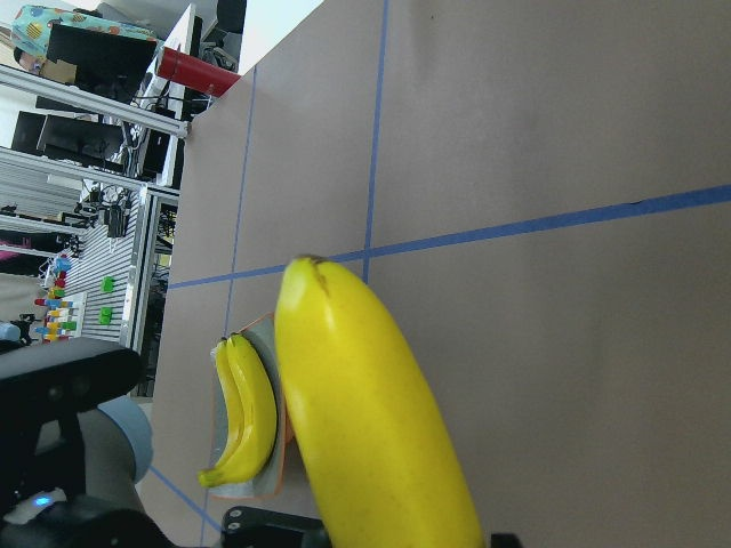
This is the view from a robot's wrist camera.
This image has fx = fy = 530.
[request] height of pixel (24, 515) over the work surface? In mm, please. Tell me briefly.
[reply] Pixel (24, 515) is 320 millimetres above the work surface.
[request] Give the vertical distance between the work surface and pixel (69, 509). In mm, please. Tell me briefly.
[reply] Pixel (69, 509) is 305 millimetres above the work surface.
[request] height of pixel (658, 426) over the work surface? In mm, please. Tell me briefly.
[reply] Relative to the work surface, the height of pixel (658, 426) is 0 millimetres.
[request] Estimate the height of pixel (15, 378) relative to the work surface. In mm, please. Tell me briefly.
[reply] Relative to the work surface, the height of pixel (15, 378) is 329 millimetres.
